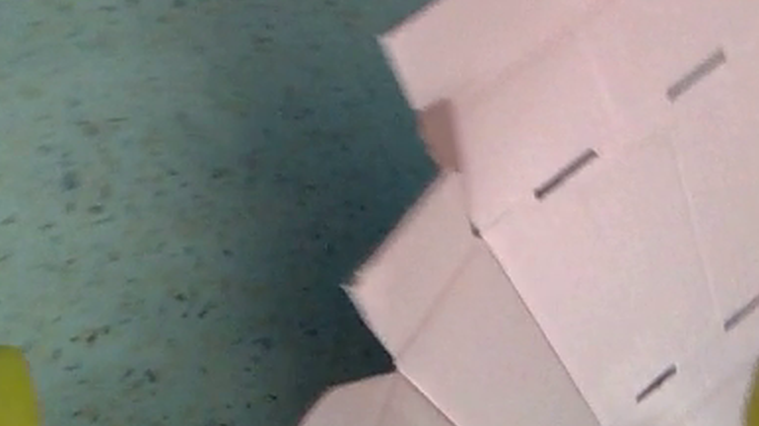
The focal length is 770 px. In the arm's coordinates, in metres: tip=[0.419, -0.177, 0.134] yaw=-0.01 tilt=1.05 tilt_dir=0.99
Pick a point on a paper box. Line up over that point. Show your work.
Paper box: pixel (659, 89)
Going straight down, the gripper lands at: (28, 383)
Offset right in the image ≈ 0.114 m
Offset up in the image ≈ 0.075 m
Image right, in the arm's axes = (cos(yaw), sin(yaw)) = (cos(-0.01), sin(-0.01)) = (1.000, -0.010)
Image up, in the arm's axes = (-sin(yaw), cos(yaw)) = (0.010, 1.000)
Move = offset right × image right + offset up × image up = 0.114 × (1.000, -0.010) + 0.075 × (0.010, 1.000) = (0.115, 0.074) m
Target = tip + move = (0.419, -0.177) + (0.115, 0.074) = (0.534, -0.103) m
Length of the move = √(0.115² + 0.074²) = 0.137 m
Lined up before the move (within 0.02 m)? 0.137 ≥ 0.02, so no
